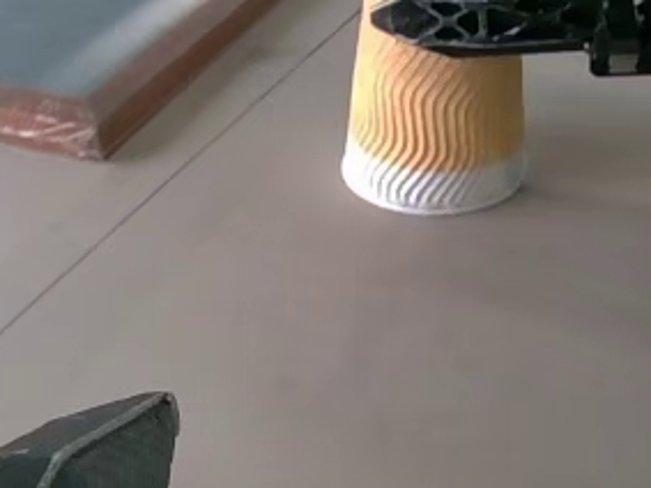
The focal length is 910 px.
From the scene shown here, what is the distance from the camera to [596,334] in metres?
0.290

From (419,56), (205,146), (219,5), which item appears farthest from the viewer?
(219,5)

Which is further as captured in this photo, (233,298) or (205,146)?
(205,146)

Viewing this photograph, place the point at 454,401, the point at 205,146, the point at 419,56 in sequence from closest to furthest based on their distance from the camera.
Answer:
the point at 454,401 → the point at 419,56 → the point at 205,146

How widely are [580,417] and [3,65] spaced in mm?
302

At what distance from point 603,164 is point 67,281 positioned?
0.712 feet

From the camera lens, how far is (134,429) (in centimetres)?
9.1

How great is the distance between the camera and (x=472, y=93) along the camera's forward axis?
13.05 inches

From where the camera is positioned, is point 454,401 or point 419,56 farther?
point 419,56

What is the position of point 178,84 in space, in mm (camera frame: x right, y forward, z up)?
(-67, 443, 73)

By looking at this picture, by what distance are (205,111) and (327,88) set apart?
0.059 metres

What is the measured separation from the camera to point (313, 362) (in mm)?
285

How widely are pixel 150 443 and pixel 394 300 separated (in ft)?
0.715

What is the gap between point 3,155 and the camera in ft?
1.298

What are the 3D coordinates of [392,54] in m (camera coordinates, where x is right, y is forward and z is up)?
(0.024, 0.331, 0.066)

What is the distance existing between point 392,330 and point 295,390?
4.1cm

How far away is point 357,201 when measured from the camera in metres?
0.361

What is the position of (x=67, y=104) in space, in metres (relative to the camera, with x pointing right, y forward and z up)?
(-0.105, 0.394, 0.056)

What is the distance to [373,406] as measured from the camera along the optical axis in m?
0.267

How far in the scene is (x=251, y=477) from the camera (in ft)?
0.803

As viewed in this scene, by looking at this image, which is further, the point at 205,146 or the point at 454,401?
the point at 205,146

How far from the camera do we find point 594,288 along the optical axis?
1.022 feet

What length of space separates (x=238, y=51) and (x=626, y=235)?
23.0 centimetres
